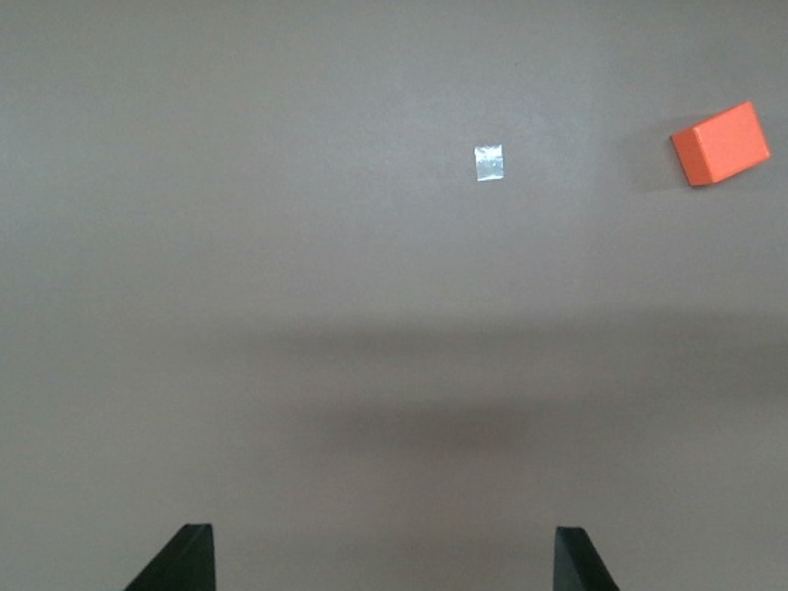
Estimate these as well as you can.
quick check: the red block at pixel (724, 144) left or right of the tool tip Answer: Right.
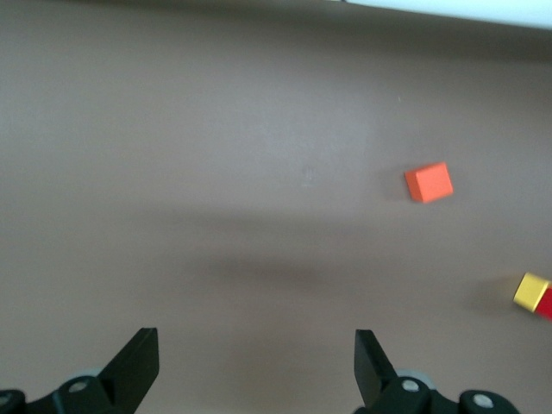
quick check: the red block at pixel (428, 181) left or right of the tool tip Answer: Right.
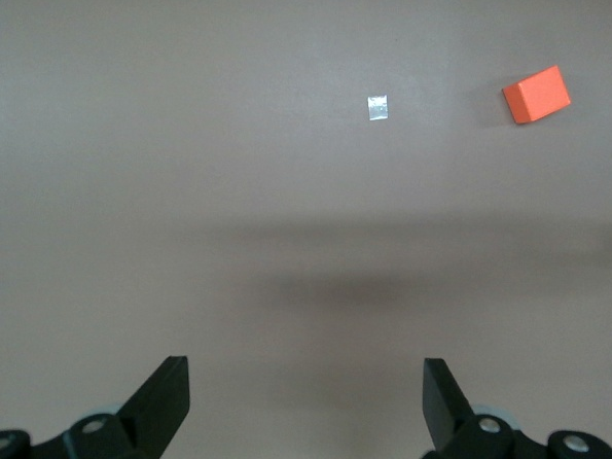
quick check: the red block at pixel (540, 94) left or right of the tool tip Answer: Right.
